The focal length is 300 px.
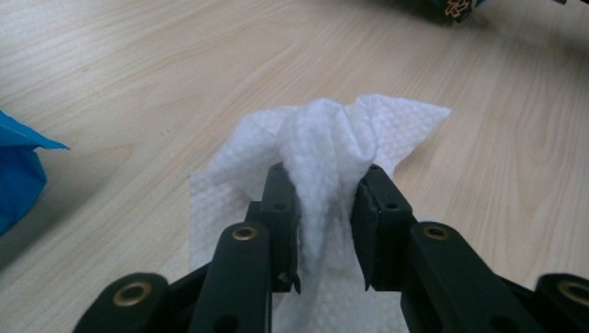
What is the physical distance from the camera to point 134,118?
13.7 cm

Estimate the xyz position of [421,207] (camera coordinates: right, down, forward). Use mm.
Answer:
(60, 19, 141)

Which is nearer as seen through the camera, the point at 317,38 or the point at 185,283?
the point at 185,283

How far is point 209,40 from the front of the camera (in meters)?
0.17

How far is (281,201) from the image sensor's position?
7.6cm

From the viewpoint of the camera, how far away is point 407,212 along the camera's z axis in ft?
0.23

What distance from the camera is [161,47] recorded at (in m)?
0.17

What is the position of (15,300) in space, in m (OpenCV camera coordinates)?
(-0.086, 0.042, 0.093)

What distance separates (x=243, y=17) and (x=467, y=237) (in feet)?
0.59

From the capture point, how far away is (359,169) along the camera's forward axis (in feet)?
0.30

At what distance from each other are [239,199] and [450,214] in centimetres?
10.0

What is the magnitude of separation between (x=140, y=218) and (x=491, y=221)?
6.16 inches

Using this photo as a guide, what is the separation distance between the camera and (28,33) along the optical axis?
0.15 meters

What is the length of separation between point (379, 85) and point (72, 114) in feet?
0.53

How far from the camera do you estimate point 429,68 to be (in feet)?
0.67

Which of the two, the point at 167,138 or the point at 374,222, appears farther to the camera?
the point at 167,138

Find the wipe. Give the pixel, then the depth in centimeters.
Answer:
(327, 136), 9.5 centimeters

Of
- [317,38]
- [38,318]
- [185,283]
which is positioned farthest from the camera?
[317,38]
